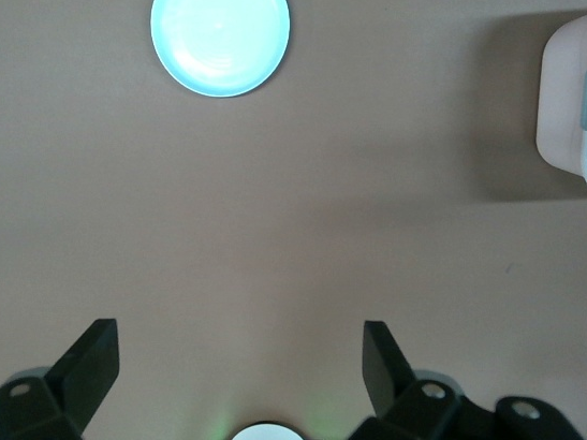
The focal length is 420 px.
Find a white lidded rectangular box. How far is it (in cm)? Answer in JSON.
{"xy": [574, 98], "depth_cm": 47.3}
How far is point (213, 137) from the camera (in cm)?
59.7
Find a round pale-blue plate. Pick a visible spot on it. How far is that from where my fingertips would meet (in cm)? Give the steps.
Where the fingertips would meet: pixel (240, 344), depth ≈ 16.4 cm
Round pale-blue plate: pixel (221, 24), depth ≈ 55.6 cm
Forward = object depth - fingertip depth = 55.6 - 16.4 = 39.2 cm
Right of the fingertips ≈ -5.0 cm
Down from the fingertips ≈ -28.1 cm
Straight-line distance = √(forward² + right² + down²) = √(39.2² + (-5.0)² + (-28.1)²) = 48.5 cm
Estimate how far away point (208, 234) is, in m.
0.63
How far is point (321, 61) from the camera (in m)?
0.57
